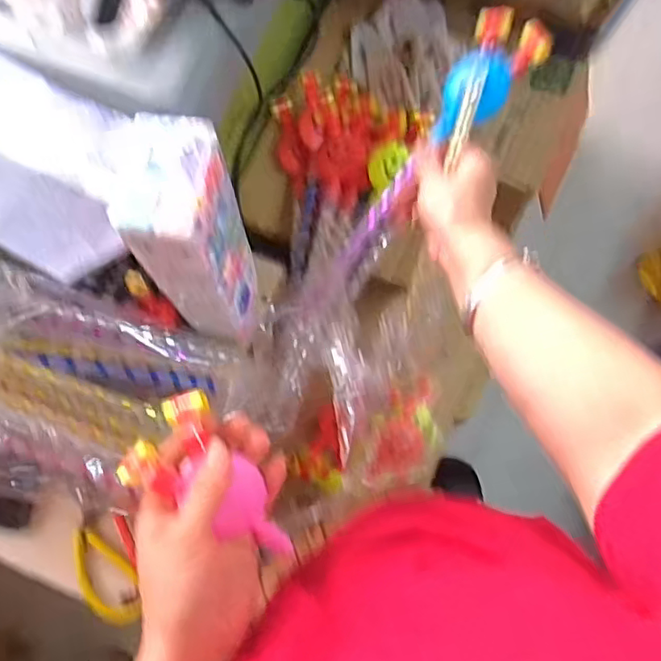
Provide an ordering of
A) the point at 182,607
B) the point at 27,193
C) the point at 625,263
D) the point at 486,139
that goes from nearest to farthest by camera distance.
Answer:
the point at 182,607
the point at 27,193
the point at 486,139
the point at 625,263

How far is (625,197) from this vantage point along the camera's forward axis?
5.795 feet

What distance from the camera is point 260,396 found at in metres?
0.599

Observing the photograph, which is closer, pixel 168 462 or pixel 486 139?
pixel 168 462

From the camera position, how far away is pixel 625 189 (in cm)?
176.4

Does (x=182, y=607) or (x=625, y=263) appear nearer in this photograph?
(x=182, y=607)

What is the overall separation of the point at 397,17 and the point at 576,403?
0.575 m

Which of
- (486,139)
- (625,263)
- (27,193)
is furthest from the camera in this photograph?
(625,263)

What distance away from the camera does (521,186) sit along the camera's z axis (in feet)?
2.515

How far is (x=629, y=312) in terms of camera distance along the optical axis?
172.4 cm

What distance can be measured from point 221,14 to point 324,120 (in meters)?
0.185

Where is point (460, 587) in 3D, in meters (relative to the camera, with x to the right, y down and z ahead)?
(0.069, 0.139, 0.332)

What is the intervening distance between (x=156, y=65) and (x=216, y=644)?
461mm

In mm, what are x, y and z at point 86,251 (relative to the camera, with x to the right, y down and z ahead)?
(-205, -66, 496)

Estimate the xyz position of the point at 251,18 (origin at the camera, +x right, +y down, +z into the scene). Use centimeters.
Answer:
(-7.2, -27.9, 54.6)

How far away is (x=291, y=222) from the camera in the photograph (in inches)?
28.46

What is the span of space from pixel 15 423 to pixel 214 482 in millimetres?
260

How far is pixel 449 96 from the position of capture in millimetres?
570

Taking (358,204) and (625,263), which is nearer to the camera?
(358,204)

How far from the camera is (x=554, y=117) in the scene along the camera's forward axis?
816mm

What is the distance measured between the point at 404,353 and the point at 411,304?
4.9 centimetres

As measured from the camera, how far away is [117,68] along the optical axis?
1.720ft

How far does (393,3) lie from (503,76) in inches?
11.54
